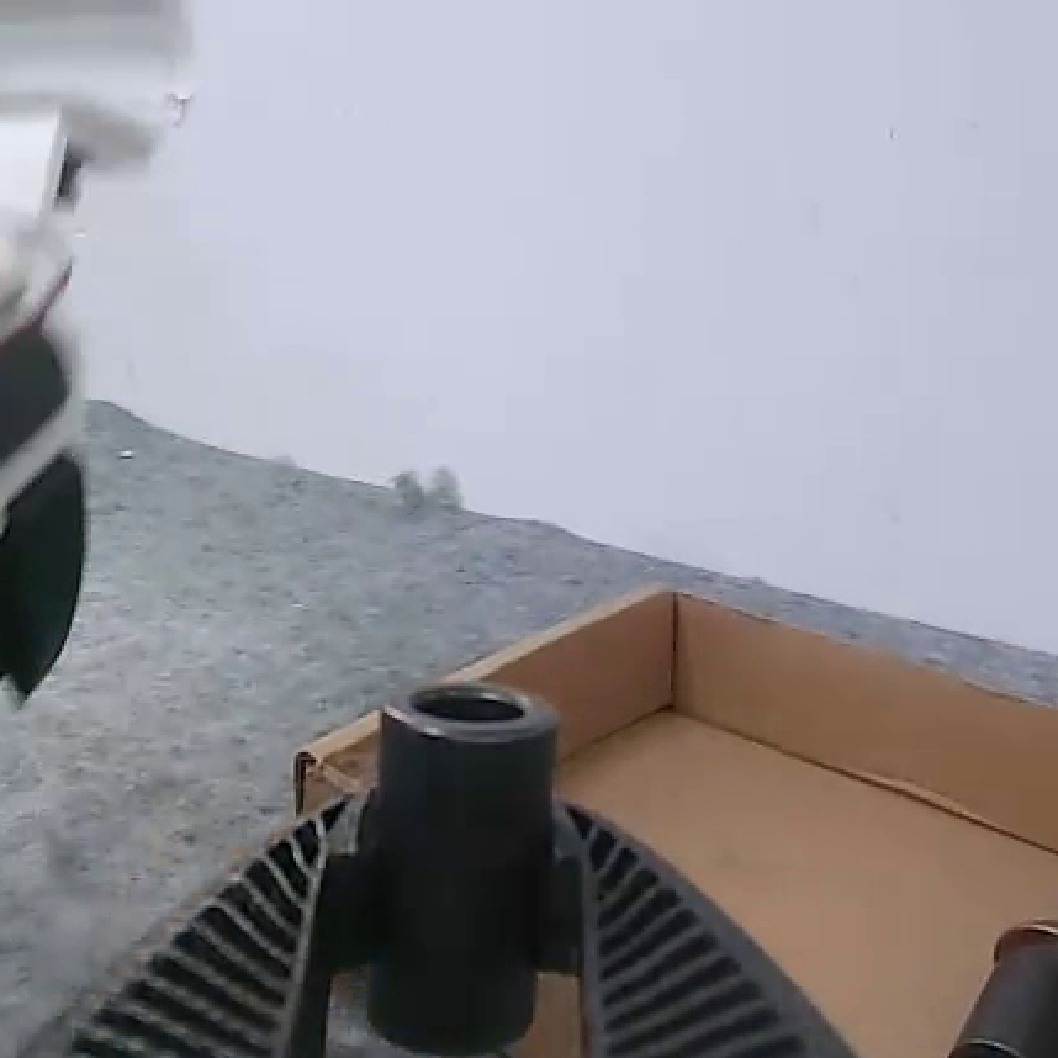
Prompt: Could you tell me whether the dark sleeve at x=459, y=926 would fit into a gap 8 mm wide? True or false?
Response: False

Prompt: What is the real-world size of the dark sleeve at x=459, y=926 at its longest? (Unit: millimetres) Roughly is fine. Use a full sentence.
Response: In the real world, the longest dimension of the dark sleeve at x=459, y=926 is about 38 mm.

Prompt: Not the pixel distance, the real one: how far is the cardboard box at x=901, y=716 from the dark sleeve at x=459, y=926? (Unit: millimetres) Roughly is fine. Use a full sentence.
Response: The dark sleeve at x=459, y=926 lies at a distance from the cardboard box at x=901, y=716 of about 225 mm.

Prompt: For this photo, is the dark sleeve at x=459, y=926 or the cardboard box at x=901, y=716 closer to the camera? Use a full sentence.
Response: In this photo, of the dark sleeve at x=459, y=926 and the cardboard box at x=901, y=716, the one closer to the camera is the dark sleeve.

